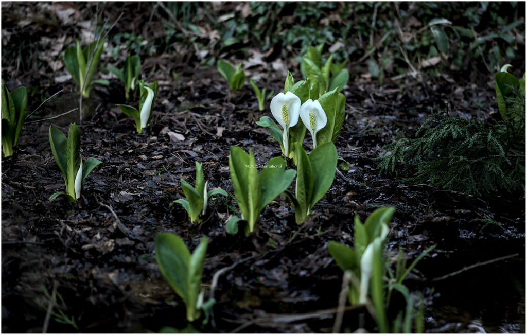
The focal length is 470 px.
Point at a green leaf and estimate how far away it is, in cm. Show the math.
Location: (245, 184)
Endpoints: (238, 147), (253, 229)
Apparent size = sqrt((253 - 238)^2 + (229 - 147)^2) = 83 px
Physical size: about 22.2 cm
Distance = focal length * physical size / apparent size = 470 * 22.2 / 83 = 125.7 cm
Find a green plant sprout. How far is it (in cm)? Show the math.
Location: (255, 185)
Endpoints: (245, 235), (270, 159)
Apparent size = sqrt((270 - 245)^2 + (235 - 159)^2) = 80 px
Physical size: about 21.4 cm
Distance = focal length * physical size / apparent size = 470 * 21.4 / 80 = 125.7 cm
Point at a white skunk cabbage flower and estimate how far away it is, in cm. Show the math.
Location: (369, 263)
Endpoints: (358, 302), (382, 223)
Apparent size = sqrt((382 - 358)^2 + (302 - 223)^2) = 83 px
Physical size: about 17.6 cm
Distance = focal length * physical size / apparent size = 470 * 17.6 / 83 = 99.7 cm
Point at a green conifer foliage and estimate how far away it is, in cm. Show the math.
Location: (464, 155)
Endpoints: (375, 159), (524, 151)
Apparent size = sqrt((524 - 375)^2 + (159 - 151)^2) = 149 px
Physical size: about 50.2 cm
Distance = focal length * physical size / apparent size = 470 * 50.2 / 149 = 158.3 cm
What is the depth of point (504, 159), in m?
1.506
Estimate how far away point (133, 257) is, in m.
1.246
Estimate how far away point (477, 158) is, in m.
1.582
